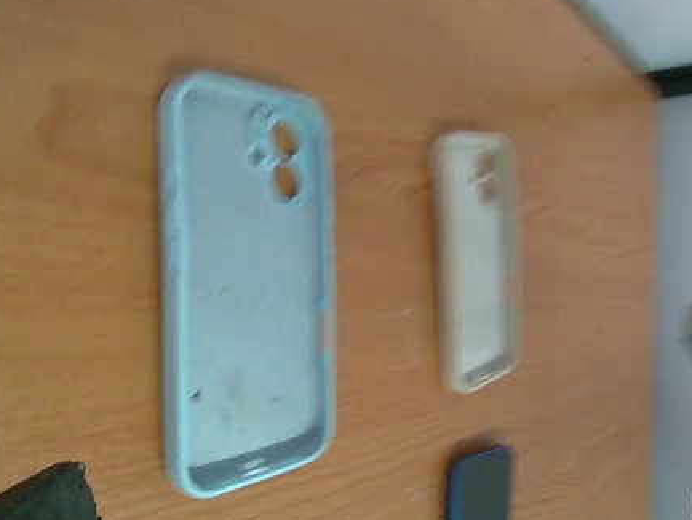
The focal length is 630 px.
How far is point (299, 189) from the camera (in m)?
0.269
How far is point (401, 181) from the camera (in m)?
0.332
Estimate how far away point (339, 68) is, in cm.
29.3
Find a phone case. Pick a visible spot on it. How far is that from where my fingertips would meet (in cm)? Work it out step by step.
Where the fingertips would meet: pixel (392, 501), depth ~ 9.5 cm
Phone case: pixel (245, 146), depth ~ 24.5 cm
Ahead = object depth - fingertip depth = 24.5 - 9.5 = 15.0 cm
Right of the fingertips ~ -5.5 cm
Down from the fingertips ~ -8.4 cm
Straight-line distance = sqrt(ahead**2 + right**2 + down**2) = sqrt(15.0**2 + (-5.5)**2 + (-8.4)**2) = 18.1 cm
